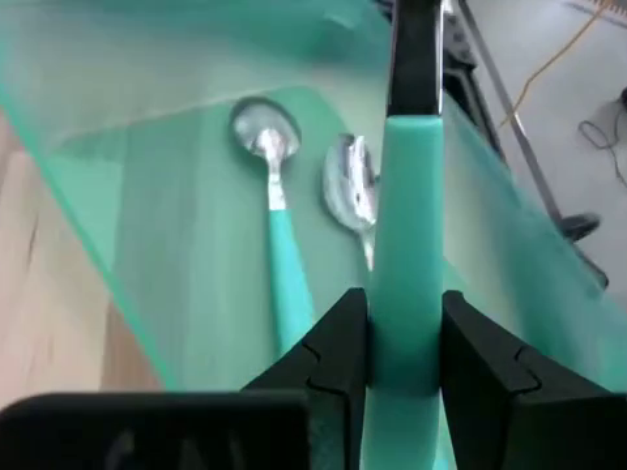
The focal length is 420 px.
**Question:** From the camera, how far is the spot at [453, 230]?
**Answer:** Around 25.3 cm.

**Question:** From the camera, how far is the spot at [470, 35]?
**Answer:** Around 216.3 cm.

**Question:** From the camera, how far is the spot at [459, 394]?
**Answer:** Around 8.1 cm.

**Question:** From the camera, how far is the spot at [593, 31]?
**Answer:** Around 279.7 cm.

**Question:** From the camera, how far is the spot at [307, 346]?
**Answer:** Around 7.4 cm.

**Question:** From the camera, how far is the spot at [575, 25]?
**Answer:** Around 272.5 cm.

